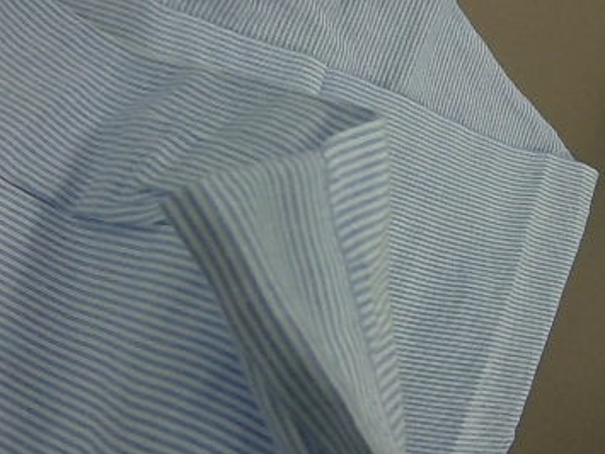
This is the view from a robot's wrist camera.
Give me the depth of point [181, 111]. About 289 mm.
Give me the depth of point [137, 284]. About 264 mm.
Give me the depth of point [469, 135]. About 393 mm.
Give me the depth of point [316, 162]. About 188 mm.
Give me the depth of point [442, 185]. About 381 mm.
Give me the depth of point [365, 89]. About 354 mm.
